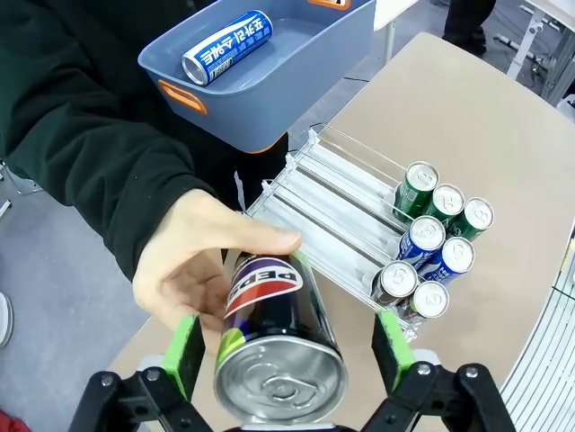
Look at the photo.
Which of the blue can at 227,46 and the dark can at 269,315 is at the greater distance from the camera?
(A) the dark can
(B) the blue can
B
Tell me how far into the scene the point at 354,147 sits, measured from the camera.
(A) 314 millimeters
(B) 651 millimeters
B
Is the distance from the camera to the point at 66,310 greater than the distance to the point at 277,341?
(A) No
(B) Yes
B
